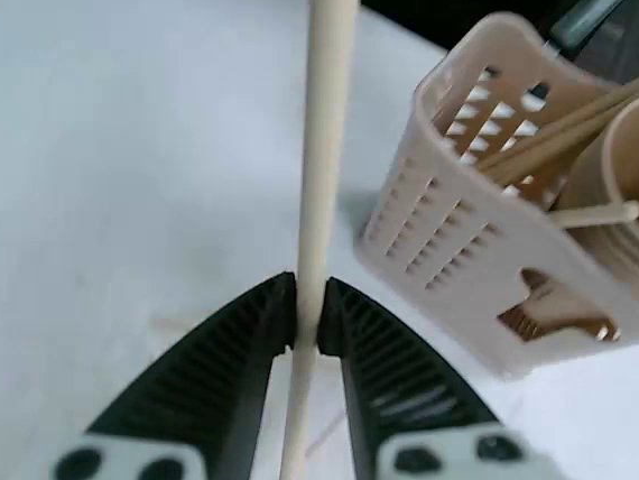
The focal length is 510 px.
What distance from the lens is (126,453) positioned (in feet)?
0.252

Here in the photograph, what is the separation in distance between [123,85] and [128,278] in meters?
0.169

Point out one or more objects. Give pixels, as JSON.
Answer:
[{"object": "wooden chopstick", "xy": [329, 94]}, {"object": "dark handle", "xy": [595, 10]}, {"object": "cream perforated basket", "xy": [461, 241]}]

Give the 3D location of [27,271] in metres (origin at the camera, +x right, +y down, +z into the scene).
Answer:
(-0.193, 0.021, 0.340)

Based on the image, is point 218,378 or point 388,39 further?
point 388,39

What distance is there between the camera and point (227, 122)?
1.336 feet

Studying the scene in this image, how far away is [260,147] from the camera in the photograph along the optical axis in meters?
0.399

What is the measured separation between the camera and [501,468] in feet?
0.247

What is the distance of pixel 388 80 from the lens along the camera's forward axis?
1.463 ft

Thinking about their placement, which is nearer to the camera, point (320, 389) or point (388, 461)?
point (388, 461)

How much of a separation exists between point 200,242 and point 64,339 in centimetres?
10.3

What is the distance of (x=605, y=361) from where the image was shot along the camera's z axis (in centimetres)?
35.1

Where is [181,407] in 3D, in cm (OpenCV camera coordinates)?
(-2.4, 2.9, 8.9)

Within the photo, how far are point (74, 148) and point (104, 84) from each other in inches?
2.60

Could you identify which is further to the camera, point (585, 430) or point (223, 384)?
point (585, 430)

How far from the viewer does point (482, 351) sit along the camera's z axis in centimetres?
34.2

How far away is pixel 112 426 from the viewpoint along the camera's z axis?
83 mm

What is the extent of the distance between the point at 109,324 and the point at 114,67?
220mm
